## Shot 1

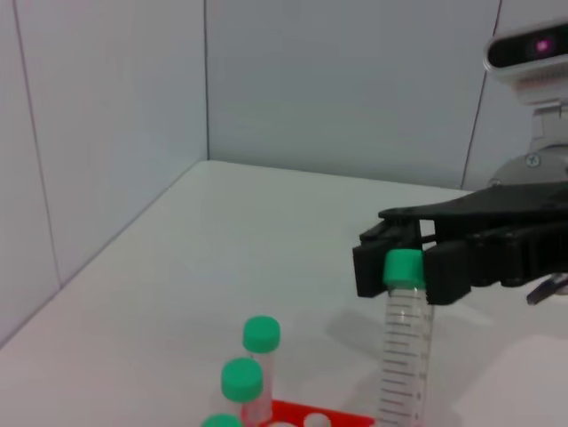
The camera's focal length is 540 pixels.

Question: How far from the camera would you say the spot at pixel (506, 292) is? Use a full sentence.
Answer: The z-distance from the camera to the spot at pixel (506, 292) is 54.4 centimetres.

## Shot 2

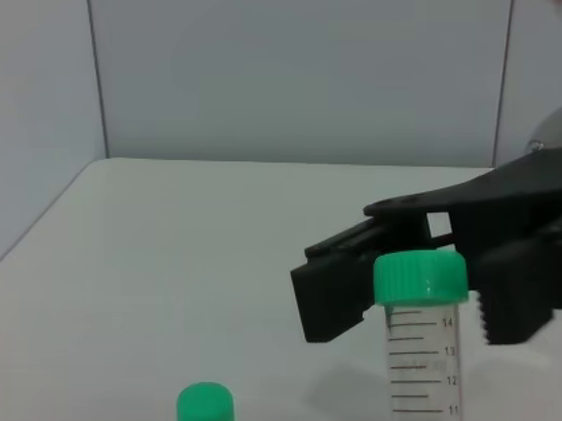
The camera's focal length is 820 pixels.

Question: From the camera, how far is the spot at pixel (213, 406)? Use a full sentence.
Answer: The camera sees the spot at pixel (213, 406) at a depth of 28.8 centimetres.

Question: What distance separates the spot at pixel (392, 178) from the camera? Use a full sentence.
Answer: The depth at the spot at pixel (392, 178) is 75.3 centimetres.

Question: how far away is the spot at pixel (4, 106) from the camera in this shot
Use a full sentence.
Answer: The camera's distance to the spot at pixel (4, 106) comes out to 59.9 centimetres.

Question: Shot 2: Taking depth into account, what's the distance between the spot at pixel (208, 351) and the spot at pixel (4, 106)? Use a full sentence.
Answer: The actual distance between the spot at pixel (208, 351) and the spot at pixel (4, 106) is close to 24.5 centimetres.

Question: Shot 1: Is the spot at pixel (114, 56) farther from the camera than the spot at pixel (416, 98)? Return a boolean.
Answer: False

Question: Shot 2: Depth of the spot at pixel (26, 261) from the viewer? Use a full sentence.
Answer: The depth at the spot at pixel (26, 261) is 61.2 centimetres.

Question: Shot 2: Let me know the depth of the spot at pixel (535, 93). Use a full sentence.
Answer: In camera coordinates, the spot at pixel (535, 93) has a depth of 74.9 centimetres.

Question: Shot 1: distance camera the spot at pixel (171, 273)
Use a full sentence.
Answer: The range from the camera to the spot at pixel (171, 273) is 53.8 centimetres.

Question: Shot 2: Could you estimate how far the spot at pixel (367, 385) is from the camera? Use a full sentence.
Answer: From the lens, the spot at pixel (367, 385) is about 48.4 centimetres away.

